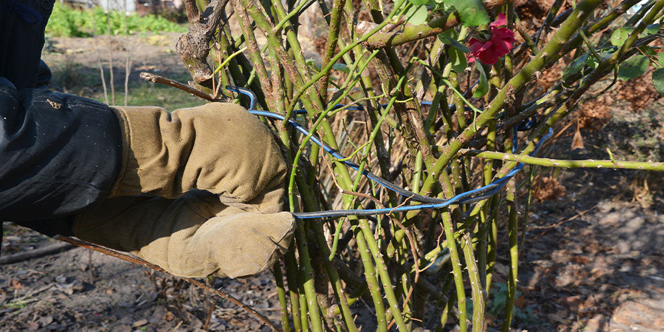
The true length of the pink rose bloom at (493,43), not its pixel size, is 5.8 cm.
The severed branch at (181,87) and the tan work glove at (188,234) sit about 17.7 cm from each other.
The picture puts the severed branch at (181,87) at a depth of 86.3 cm.
